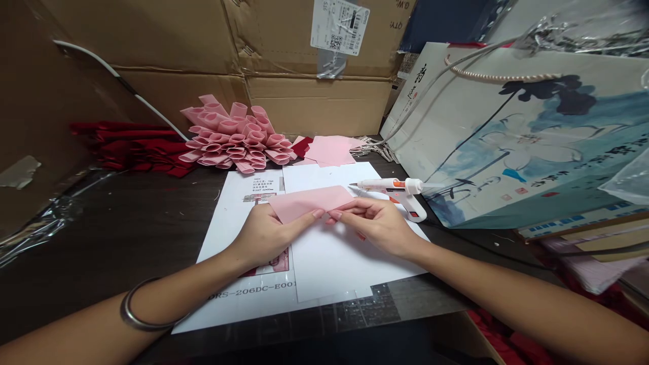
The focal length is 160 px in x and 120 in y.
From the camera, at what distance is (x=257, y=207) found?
0.186 metres

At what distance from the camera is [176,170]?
324 millimetres

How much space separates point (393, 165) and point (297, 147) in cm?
24.6

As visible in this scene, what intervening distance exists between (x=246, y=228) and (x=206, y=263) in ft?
0.178

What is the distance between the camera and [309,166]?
14.52 inches

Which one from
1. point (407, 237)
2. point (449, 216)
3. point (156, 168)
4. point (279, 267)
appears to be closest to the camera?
point (407, 237)

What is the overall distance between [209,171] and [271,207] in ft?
0.806

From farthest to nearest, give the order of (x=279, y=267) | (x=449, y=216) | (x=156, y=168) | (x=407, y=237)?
(x=156, y=168) → (x=449, y=216) → (x=279, y=267) → (x=407, y=237)

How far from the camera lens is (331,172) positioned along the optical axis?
0.357m

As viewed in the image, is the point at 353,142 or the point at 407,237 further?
the point at 353,142

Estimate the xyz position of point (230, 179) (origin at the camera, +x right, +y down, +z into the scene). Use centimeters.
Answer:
(-18.7, -1.0, 32.3)

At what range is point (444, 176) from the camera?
0.910 ft

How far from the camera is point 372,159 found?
422 millimetres

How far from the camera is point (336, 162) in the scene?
38.1 centimetres

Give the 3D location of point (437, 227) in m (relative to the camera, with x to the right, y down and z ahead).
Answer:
(0.191, 0.098, 0.273)

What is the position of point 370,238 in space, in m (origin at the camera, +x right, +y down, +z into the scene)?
(0.053, 0.082, 0.183)

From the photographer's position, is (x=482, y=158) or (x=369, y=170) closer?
(x=482, y=158)

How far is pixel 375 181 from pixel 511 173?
0.156 meters

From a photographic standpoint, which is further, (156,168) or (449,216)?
(156,168)

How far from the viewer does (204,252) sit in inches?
8.67

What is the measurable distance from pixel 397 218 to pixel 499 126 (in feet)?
0.645

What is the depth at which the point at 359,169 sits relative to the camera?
0.374 metres

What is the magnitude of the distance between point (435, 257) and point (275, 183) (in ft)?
0.941
